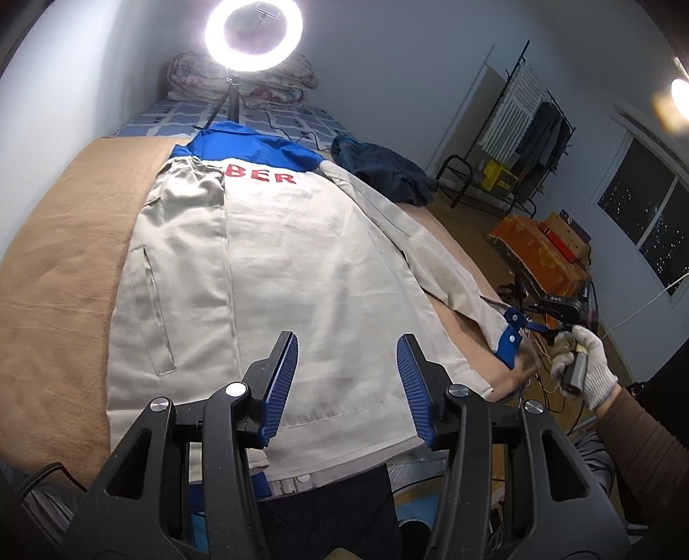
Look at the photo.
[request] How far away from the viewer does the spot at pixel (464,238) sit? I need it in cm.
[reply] 162.1 cm.
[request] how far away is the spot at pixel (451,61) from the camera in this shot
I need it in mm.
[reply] 1504 mm.
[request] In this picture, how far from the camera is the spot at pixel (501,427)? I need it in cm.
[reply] 6.6 cm.
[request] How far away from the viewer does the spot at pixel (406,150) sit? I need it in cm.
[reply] 209.6 cm.
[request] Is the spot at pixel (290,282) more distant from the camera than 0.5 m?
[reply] No.
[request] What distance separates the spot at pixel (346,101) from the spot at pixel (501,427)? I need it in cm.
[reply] 196.8 cm.
